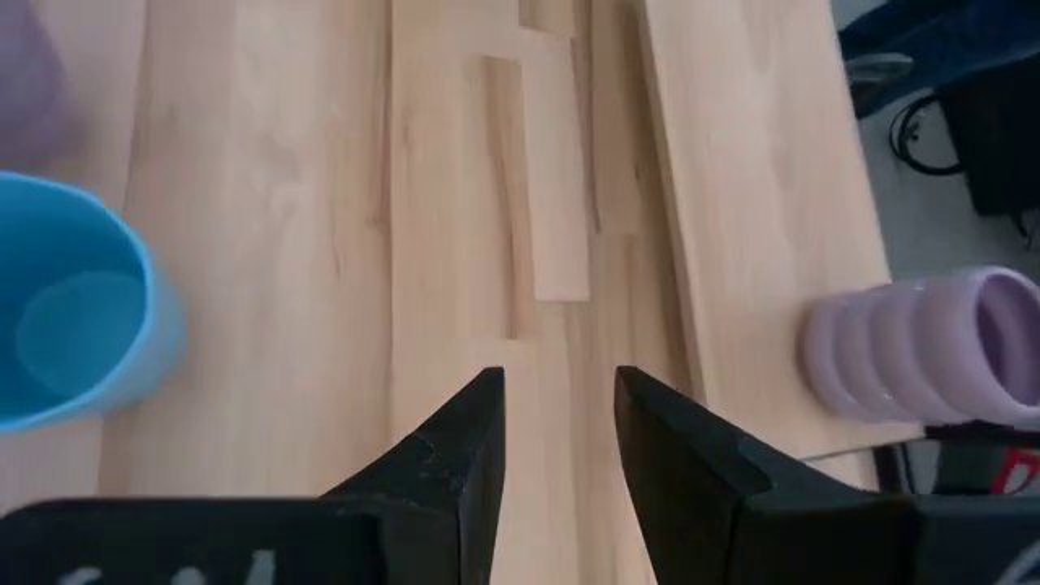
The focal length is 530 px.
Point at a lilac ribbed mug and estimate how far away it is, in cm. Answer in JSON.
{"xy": [918, 348], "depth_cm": 28.4}
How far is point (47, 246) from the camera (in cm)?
22.6
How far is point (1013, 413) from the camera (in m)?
0.265
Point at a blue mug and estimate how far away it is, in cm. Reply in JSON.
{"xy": [91, 316], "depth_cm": 26.1}
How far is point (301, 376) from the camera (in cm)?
29.1
